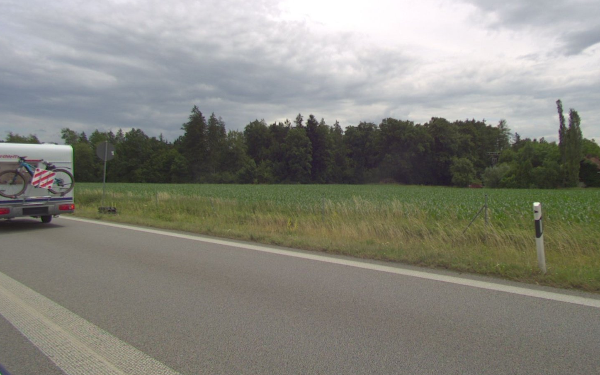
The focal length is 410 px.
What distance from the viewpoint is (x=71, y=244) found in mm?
9832

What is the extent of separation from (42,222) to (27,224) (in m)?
0.32

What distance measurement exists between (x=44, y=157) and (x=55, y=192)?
1084 mm

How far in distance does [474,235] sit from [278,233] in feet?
19.7

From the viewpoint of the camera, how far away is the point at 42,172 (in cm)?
1053

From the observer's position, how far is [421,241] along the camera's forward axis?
40.3ft

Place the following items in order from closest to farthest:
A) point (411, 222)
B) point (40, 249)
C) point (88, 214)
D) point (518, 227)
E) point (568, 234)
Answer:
1. point (40, 249)
2. point (568, 234)
3. point (88, 214)
4. point (518, 227)
5. point (411, 222)

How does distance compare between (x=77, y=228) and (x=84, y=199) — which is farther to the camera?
(x=77, y=228)

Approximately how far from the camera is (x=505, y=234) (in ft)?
36.9

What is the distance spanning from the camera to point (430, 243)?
36.1 feet

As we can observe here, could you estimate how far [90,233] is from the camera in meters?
12.0

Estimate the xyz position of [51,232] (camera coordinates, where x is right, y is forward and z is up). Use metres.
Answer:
(-7.03, 12.35, -1.23)

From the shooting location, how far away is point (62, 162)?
445 inches

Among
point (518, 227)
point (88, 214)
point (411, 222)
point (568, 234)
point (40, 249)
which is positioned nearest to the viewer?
point (40, 249)

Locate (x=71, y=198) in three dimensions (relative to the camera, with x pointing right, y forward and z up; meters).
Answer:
(-5.95, 11.29, -0.27)

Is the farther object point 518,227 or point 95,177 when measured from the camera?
point 518,227

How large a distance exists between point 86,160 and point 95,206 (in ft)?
4.14

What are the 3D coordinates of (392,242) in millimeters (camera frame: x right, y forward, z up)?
(2768, 12209, -1578)

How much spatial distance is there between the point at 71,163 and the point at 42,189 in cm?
90

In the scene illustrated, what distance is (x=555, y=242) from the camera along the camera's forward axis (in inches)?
396

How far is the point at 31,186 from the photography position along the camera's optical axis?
425 inches

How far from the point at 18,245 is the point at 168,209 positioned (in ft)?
44.1
